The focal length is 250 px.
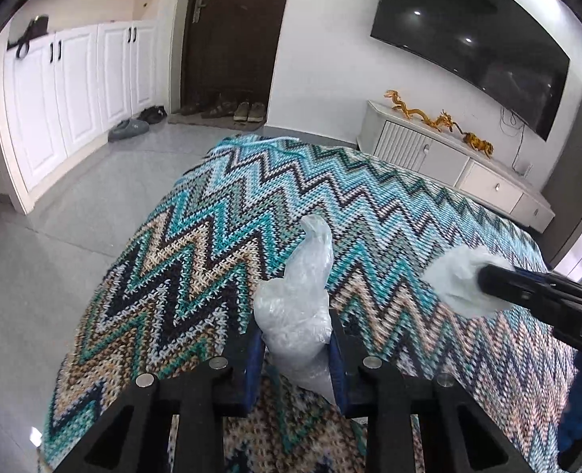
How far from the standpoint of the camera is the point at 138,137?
1419mm

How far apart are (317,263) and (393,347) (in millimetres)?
91

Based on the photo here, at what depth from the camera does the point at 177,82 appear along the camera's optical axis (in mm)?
1747

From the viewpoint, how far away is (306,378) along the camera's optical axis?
3.91 inches

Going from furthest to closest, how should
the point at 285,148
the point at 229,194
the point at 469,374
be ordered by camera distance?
the point at 285,148 > the point at 229,194 > the point at 469,374

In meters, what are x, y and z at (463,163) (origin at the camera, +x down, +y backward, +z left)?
(-0.451, -1.151, -1.015)

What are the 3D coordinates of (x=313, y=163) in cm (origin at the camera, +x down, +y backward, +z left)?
(-9.3, -30.2, -2.9)

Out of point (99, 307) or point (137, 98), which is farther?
point (137, 98)

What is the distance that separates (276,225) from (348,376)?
0.494 feet

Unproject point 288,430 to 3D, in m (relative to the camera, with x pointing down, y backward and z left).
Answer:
(0.098, -0.097, 0.002)

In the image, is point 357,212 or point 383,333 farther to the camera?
point 357,212

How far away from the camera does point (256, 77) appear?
1754mm

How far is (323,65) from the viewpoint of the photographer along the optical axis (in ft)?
3.884

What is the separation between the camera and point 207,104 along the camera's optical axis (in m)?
1.847

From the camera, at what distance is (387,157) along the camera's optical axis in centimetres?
123.2

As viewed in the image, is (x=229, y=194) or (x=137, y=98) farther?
(x=137, y=98)

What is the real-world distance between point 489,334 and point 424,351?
0.089 m

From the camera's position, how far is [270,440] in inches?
3.60

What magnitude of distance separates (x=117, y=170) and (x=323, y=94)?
1.280 meters

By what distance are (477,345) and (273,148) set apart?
1.044 feet

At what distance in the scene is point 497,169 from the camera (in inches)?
43.53

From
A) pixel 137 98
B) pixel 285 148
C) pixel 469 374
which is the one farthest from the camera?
pixel 137 98

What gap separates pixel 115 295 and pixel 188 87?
2417 millimetres
